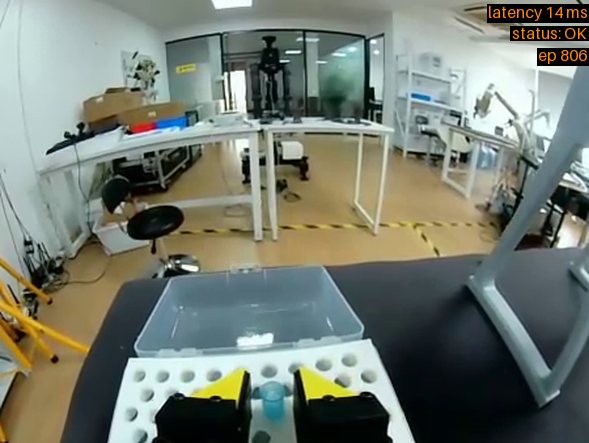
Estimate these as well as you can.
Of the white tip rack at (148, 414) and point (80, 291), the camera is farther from point (80, 291).
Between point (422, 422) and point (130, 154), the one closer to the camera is point (422, 422).
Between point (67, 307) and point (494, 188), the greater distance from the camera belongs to point (494, 188).
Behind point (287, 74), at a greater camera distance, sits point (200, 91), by 2.20 m.
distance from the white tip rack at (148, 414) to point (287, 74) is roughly 3.12 m
